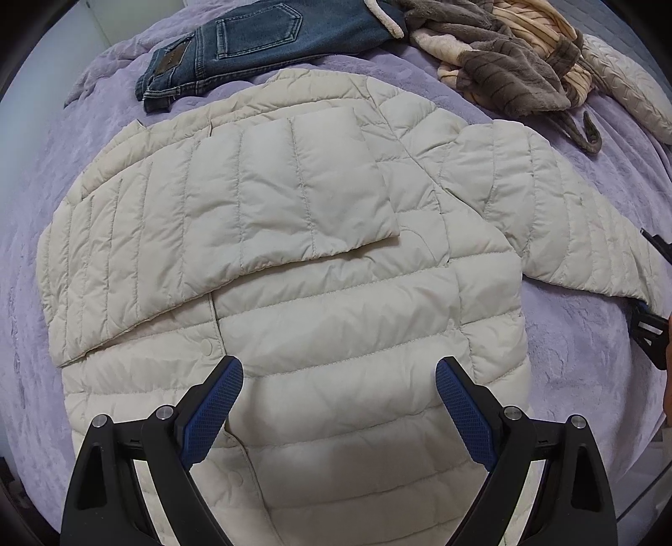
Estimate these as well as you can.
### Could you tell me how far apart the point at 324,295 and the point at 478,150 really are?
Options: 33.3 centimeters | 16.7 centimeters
16.7 centimeters

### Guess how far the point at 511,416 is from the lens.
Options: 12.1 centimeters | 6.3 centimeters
6.3 centimeters

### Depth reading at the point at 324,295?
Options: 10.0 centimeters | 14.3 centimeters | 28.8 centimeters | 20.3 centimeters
14.3 centimeters

